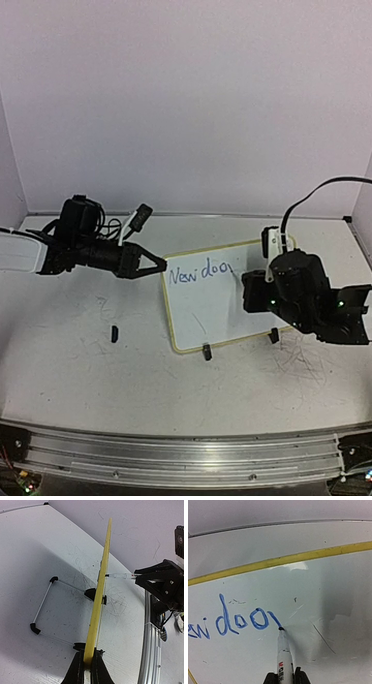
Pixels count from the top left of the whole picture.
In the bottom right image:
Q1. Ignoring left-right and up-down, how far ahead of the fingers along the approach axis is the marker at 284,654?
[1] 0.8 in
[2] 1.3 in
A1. [1]

